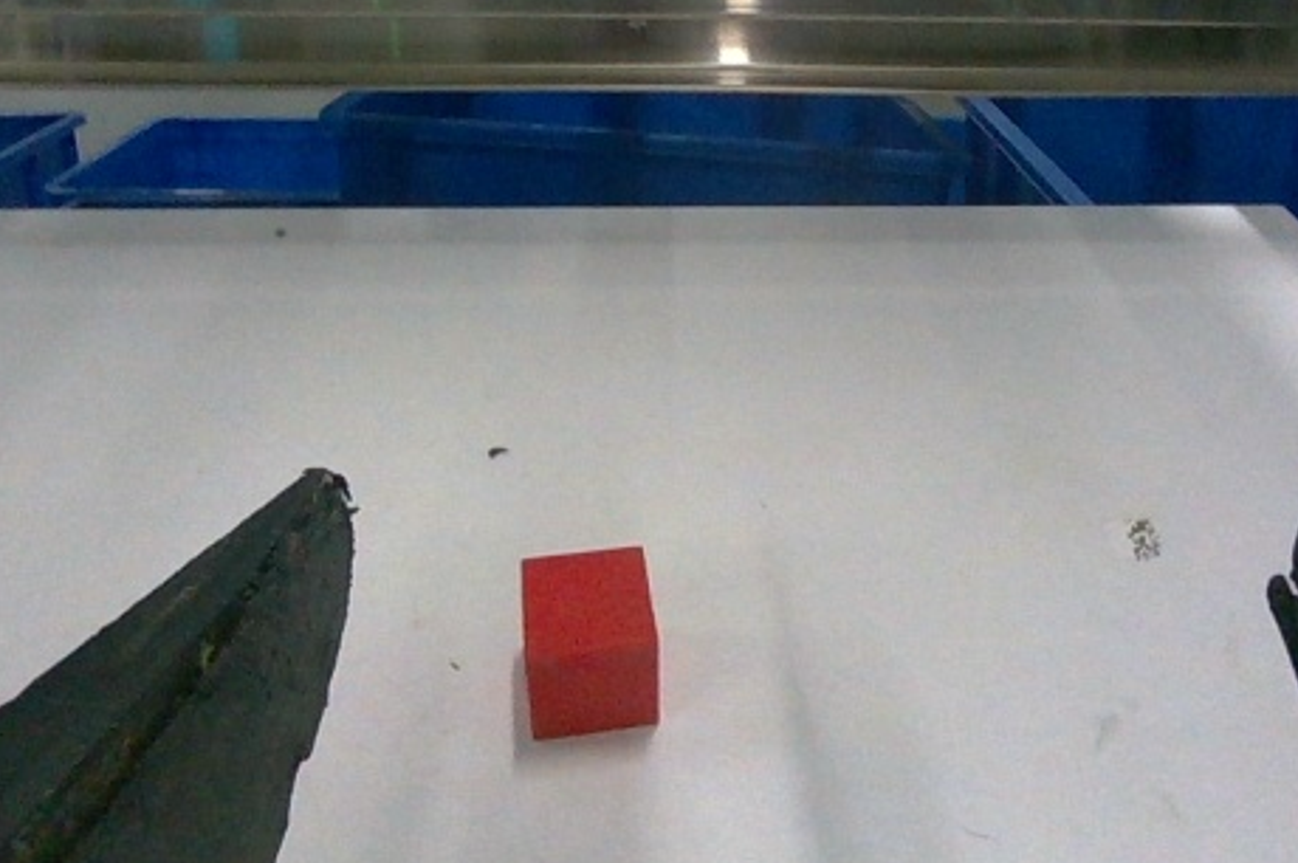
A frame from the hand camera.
The block at (x=588, y=635) is roughly 34 millimetres across.
